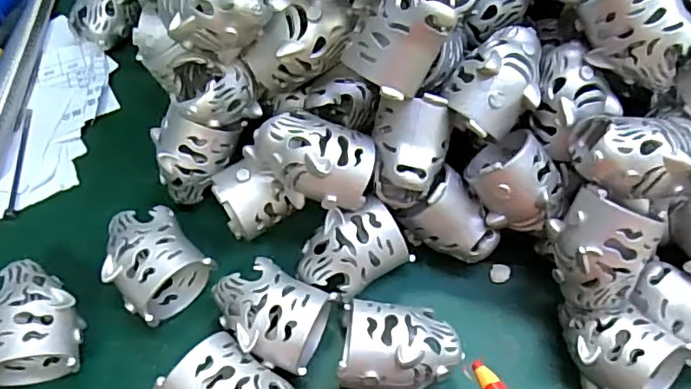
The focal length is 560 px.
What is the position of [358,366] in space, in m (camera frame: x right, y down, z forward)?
(0.006, 0.073, 0.239)

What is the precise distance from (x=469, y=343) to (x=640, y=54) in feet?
0.510

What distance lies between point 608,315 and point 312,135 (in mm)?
157

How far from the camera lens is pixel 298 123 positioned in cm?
25.6

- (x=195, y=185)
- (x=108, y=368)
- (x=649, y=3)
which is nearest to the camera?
(x=649, y=3)

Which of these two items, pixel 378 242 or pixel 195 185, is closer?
pixel 378 242

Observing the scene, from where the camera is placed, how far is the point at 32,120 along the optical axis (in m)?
0.339

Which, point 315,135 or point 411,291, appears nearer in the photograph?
point 315,135

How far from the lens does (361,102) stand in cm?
28.6

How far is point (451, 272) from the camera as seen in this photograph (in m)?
0.299

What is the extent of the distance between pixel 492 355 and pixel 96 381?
0.189 m

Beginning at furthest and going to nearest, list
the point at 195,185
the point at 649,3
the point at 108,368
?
the point at 195,185, the point at 108,368, the point at 649,3

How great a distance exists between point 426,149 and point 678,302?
5.34 inches

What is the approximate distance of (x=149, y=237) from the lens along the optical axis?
26.2cm

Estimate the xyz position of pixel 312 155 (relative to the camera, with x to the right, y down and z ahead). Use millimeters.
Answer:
(-15, -17, 251)

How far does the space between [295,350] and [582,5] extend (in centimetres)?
20.0

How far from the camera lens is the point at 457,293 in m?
0.293

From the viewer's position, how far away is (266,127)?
25.6cm

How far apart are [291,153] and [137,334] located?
0.118m

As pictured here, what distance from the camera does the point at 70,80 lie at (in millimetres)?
355

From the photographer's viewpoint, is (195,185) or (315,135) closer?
(315,135)

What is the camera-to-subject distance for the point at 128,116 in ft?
1.154

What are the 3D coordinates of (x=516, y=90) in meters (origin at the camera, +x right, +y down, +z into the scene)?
(0.079, -0.048, 0.258)
